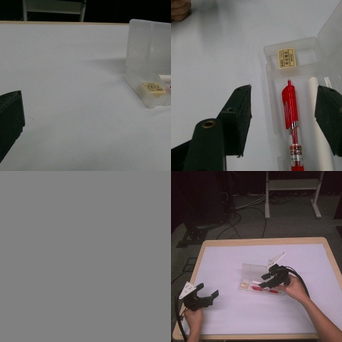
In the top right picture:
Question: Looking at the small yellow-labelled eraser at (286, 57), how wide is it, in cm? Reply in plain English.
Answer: Edge to edge, the small yellow-labelled eraser at (286, 57) spans 2.1 centimeters.

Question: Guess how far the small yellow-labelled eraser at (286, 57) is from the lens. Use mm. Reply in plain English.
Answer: The depth of the small yellow-labelled eraser at (286, 57) is 202 millimeters.

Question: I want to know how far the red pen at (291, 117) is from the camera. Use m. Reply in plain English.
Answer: The camera sees the red pen at (291, 117) at a depth of 0.166 meters.

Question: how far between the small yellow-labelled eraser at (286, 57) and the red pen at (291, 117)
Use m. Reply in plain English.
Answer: The distance separating the small yellow-labelled eraser at (286, 57) and the red pen at (291, 117) is roughly 0.079 meters.

